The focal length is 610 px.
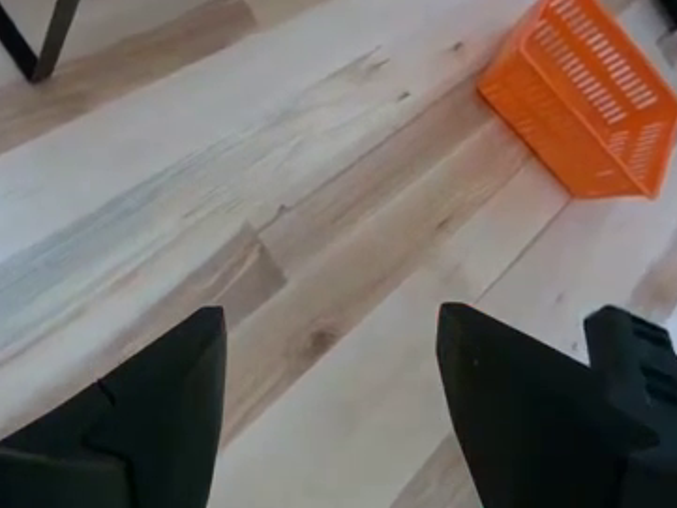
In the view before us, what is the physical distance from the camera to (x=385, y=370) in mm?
360

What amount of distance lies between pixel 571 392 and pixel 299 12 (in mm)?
355

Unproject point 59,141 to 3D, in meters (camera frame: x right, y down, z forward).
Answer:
(-0.136, -0.054, 0.280)

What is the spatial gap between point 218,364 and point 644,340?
0.263 m

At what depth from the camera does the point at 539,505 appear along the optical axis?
0.077m

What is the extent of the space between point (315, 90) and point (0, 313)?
0.728 feet

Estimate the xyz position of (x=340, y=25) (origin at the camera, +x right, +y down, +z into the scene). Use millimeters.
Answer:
(0, -152, 398)

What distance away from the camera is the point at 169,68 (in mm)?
322

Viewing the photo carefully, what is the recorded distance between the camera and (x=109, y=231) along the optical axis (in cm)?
28.5

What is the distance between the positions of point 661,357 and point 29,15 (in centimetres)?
34.6

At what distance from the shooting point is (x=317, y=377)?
33.4 centimetres

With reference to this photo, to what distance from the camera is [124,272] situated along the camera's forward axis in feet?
0.936

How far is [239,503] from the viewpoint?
29.5 cm

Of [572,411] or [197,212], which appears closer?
[572,411]

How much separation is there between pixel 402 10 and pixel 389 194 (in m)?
0.144

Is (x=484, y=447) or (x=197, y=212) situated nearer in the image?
(x=484, y=447)

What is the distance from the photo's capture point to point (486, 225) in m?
0.432

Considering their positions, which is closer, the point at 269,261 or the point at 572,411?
the point at 572,411

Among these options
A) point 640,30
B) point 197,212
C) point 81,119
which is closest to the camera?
point 81,119

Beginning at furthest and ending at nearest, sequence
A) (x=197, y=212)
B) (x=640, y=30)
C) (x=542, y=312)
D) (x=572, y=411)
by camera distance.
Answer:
(x=640, y=30) > (x=542, y=312) > (x=197, y=212) > (x=572, y=411)

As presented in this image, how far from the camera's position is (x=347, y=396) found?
0.342 meters

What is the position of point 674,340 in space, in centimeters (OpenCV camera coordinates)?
(27.1, 6.9, 52.6)

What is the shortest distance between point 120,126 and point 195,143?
0.134ft
